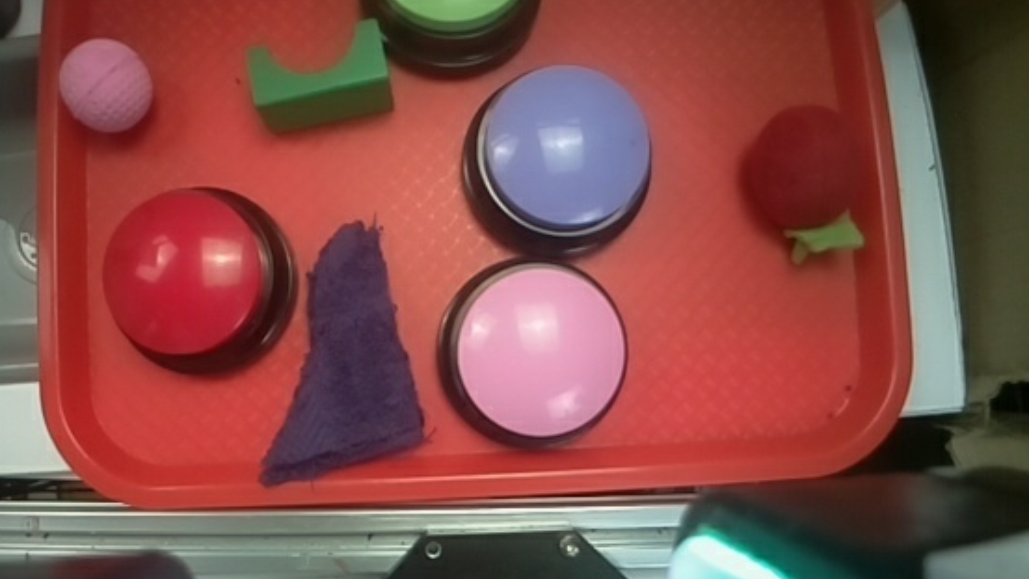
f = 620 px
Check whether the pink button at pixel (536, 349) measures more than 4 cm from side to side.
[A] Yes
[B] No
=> A
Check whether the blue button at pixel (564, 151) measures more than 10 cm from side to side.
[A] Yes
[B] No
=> B
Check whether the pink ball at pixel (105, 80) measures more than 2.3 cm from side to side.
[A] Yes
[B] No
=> A
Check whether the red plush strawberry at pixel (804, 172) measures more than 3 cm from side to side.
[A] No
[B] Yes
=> B
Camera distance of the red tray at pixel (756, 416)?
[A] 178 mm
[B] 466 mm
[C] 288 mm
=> C
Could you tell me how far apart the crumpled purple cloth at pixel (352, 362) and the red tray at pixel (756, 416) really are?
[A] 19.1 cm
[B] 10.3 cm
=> A
